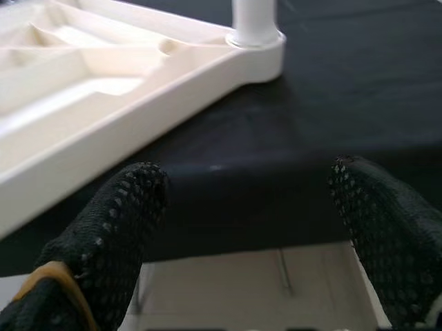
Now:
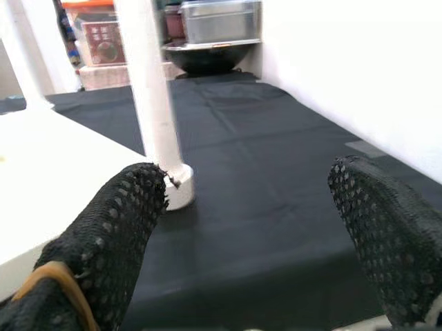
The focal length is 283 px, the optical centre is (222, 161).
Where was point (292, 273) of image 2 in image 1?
hidden
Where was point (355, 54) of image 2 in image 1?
out of view
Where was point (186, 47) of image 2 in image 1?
out of view
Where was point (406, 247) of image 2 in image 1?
on the gripper
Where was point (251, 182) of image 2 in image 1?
[320, 68]
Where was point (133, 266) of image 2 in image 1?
on the gripper
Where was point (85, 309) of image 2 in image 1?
on the gripper
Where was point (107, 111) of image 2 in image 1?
out of view
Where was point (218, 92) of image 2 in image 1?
out of view
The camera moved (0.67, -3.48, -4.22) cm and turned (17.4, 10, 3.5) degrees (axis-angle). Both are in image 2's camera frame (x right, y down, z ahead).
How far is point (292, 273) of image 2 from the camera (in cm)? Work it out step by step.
Match in image 1: hidden, so can't triangulate
Estimated depth: about 25.7 cm
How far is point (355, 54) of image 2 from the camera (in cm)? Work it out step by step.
Match in image 1: out of view, so can't triangulate
Estimated depth: about 50.0 cm
